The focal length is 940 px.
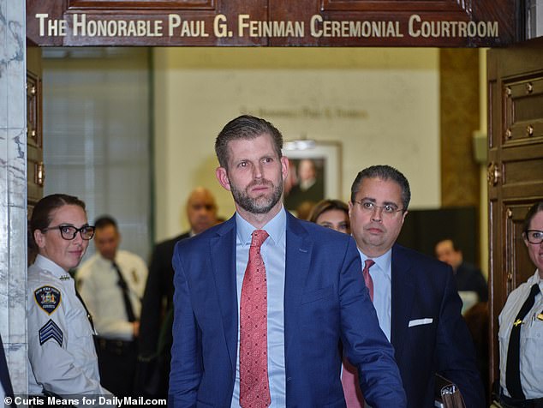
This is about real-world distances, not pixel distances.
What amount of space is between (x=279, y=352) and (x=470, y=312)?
3.64 meters

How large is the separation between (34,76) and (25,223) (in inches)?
54.1

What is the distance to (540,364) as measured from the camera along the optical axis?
4.46 meters

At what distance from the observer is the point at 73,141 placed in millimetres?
12008

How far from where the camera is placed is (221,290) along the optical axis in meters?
3.57

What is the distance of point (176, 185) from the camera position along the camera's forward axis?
38.8ft

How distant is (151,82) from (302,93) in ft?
6.30

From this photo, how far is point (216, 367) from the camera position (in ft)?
11.5

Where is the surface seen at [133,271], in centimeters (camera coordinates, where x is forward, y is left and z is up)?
(1034, 151, -74)

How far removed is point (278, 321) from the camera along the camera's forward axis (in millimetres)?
3521

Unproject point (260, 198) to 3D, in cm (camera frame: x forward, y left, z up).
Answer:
(354, 4, 2)

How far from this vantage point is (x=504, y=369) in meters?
4.65

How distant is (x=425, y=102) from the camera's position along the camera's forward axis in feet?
39.3

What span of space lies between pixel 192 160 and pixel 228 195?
2.20 ft

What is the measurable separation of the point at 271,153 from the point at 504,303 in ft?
8.28

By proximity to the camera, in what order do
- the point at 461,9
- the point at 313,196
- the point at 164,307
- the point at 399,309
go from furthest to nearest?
the point at 313,196, the point at 164,307, the point at 461,9, the point at 399,309

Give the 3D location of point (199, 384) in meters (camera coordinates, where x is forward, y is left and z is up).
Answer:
(3.59, 0.27, -0.68)

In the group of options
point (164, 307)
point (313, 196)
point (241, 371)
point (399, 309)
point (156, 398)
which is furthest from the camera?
point (313, 196)

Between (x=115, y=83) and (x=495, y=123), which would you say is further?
(x=115, y=83)

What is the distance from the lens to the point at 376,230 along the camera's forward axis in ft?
14.9

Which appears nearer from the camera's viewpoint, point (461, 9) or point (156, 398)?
point (461, 9)

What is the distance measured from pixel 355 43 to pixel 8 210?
2.18m

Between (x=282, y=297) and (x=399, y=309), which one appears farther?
(x=399, y=309)
